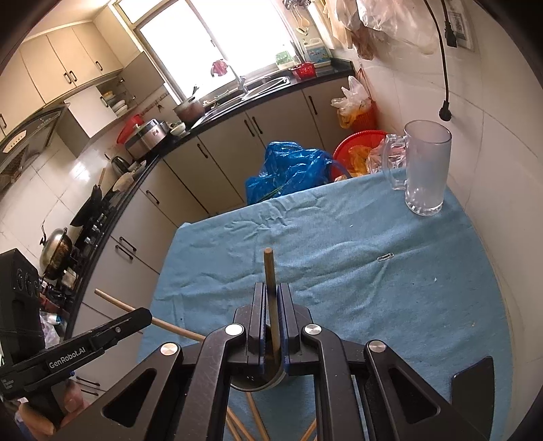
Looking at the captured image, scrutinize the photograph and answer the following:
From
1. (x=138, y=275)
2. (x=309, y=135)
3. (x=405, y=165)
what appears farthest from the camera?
(x=309, y=135)

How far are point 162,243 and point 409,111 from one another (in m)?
1.474

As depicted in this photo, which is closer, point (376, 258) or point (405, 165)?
point (376, 258)

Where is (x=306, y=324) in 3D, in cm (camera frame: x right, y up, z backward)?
(1.7, -4.0, -8.5)

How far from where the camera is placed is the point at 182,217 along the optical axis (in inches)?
58.01

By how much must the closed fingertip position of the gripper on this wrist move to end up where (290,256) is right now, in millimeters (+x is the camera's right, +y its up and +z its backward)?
(39, -3, -242)

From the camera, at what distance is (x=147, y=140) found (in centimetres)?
121.8

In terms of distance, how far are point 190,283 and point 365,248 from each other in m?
0.360

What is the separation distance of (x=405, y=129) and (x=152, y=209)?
1.366 meters

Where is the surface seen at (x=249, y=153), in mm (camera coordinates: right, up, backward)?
(-123, 551, -1336)

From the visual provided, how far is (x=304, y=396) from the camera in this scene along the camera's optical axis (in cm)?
21.4

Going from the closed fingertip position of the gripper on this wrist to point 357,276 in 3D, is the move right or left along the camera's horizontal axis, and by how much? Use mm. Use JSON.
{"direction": "right", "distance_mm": 136}

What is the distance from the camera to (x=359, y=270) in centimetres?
29.7

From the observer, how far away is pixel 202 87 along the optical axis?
4.751 ft

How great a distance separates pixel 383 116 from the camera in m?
0.769

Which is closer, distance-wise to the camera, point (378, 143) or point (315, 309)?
point (315, 309)

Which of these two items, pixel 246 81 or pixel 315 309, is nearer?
pixel 315 309

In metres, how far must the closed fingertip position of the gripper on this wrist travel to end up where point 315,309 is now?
0.191

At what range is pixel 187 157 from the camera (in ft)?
4.454

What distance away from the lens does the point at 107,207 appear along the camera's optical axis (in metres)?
1.064

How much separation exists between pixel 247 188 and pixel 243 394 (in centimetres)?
67.3

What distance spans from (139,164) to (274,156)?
111.9cm

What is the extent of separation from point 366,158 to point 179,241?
0.710 metres

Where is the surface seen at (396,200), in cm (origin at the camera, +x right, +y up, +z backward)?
(24.6, 6.4, -34.1)

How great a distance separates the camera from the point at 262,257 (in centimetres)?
39.3

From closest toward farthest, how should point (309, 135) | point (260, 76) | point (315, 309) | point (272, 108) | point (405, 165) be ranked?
1. point (315, 309)
2. point (405, 165)
3. point (272, 108)
4. point (309, 135)
5. point (260, 76)

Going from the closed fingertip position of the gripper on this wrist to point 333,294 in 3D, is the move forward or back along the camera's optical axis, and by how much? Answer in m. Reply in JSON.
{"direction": "forward", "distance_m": 0.164}
